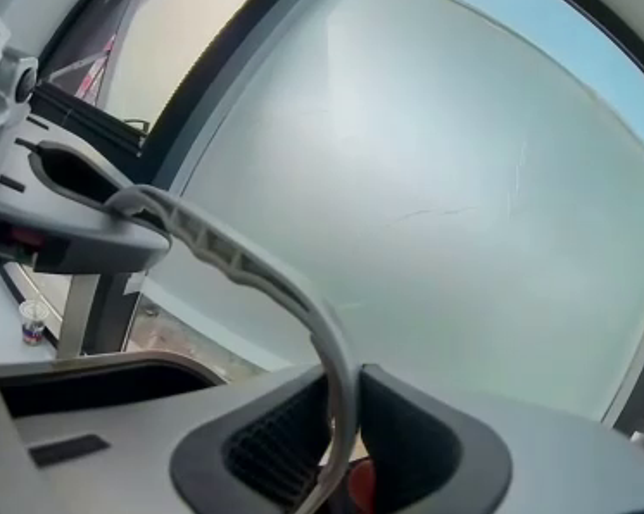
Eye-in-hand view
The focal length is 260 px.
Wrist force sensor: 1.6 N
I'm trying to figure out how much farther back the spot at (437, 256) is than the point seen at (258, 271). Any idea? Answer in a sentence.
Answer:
In this image, the spot at (437, 256) is behind the point seen at (258, 271) by roughly 19.2 in.
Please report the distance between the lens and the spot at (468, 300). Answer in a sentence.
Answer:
Along the camera's viewing axis, the spot at (468, 300) is 23.2 in out.
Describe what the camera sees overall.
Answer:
A curved grey strip with ribs along its side stretches between dark-lined openings in smooth grey surfaces. Behind it is a large pale, frosted-looking panel in a dark frame. A small clear cup sits on a light surface at the left.
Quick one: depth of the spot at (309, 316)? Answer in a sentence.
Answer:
From the lens, the spot at (309, 316) is about 3.9 in away.
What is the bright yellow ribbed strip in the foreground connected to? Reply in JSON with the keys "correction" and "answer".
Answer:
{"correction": "The ribbed strip is grey, not bright yellow.", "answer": "It runs between dark-lined openings in the grey surfaces."}
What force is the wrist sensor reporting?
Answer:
1.6 N
